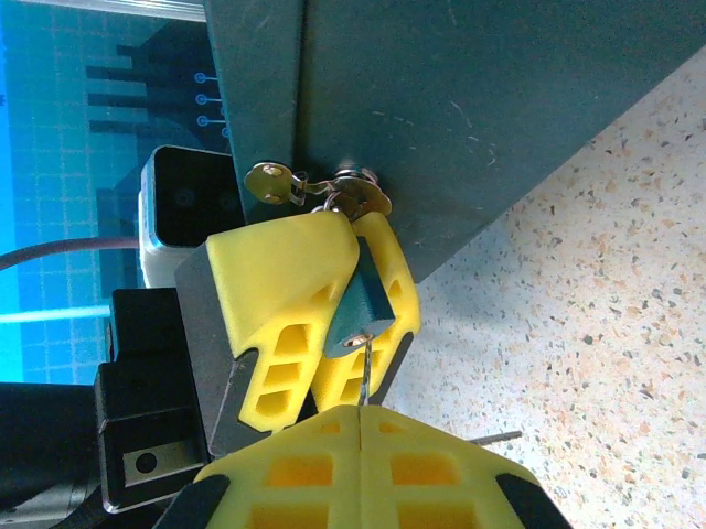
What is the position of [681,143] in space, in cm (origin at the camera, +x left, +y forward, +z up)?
(-8.7, 11.4, 3.4)

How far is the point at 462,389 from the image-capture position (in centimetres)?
22.6

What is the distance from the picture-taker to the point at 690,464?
0.117m

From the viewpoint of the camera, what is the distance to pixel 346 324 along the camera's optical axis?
4.17 inches

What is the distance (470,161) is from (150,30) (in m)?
0.789

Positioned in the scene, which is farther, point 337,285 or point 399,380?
point 399,380

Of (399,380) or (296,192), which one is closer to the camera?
(296,192)

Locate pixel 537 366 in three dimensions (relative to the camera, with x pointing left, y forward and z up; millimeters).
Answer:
(-73, 172, -39)

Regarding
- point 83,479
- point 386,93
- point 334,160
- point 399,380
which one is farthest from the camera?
point 399,380

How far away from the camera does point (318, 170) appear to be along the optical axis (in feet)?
0.361

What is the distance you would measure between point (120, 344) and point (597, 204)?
16.3 cm

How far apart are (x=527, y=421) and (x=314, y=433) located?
132mm

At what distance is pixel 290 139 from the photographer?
3.86 inches

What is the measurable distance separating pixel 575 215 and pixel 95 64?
2.570ft

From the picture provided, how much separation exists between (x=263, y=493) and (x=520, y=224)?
151 mm

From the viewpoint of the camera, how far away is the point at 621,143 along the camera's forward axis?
0.430ft

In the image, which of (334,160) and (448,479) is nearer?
(448,479)

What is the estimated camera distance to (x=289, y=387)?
11.4 centimetres

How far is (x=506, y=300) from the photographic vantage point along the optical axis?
188 millimetres

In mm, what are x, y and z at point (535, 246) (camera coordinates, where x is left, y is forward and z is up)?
(-71, 169, 9)

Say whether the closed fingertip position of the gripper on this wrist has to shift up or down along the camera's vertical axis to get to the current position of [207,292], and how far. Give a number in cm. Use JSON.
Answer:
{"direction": "up", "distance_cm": 2.8}

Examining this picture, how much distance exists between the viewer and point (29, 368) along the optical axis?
640 millimetres

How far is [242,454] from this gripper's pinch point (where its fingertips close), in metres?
0.030

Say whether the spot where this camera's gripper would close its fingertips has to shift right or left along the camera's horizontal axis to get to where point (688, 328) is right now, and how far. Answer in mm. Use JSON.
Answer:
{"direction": "right", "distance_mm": 89}

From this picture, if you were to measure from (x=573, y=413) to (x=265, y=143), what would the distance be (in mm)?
140

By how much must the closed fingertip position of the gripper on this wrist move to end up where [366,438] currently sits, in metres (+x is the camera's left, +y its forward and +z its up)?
(-0.001, -0.018, 0.005)

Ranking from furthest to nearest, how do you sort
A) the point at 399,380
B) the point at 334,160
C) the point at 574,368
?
the point at 399,380 → the point at 574,368 → the point at 334,160
